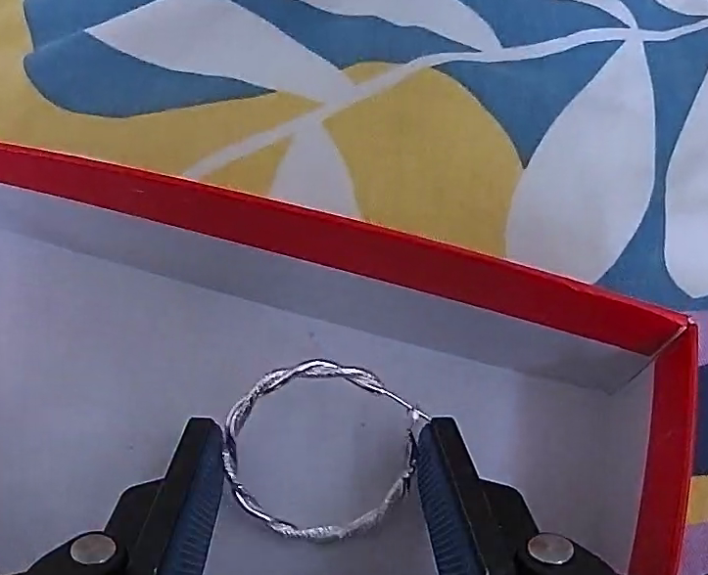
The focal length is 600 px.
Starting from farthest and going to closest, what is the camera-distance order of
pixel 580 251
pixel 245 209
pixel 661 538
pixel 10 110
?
1. pixel 10 110
2. pixel 580 251
3. pixel 245 209
4. pixel 661 538

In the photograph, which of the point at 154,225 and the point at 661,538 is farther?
the point at 154,225

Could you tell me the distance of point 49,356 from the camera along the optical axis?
129mm

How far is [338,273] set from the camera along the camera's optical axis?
116 mm

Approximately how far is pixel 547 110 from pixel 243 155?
0.275ft

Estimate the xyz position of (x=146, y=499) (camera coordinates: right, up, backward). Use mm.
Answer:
(-33, -34, -89)

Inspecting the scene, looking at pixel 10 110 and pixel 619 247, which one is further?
pixel 10 110

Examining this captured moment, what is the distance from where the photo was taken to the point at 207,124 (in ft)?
0.521

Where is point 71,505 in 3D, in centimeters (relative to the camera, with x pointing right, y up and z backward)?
(-6.0, -4.7, -11.3)

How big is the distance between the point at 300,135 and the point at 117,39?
7.6 cm

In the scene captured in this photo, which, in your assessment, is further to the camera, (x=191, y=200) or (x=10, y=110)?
(x=10, y=110)

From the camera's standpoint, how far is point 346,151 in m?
0.151

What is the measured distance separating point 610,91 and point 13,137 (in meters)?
0.179

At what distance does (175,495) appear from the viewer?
0.090 m

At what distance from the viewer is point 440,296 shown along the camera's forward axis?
11.3 centimetres

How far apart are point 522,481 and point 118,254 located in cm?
10.3

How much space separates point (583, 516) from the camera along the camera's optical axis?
0.356ft

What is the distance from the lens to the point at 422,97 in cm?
15.7

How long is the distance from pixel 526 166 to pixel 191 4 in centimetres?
11.7

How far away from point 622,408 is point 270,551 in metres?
0.077

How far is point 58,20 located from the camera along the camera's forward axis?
0.182 metres

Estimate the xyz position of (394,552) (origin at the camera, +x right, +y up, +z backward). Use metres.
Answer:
(0.008, -0.052, -0.110)

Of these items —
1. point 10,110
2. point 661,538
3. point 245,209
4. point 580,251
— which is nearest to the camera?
point 661,538
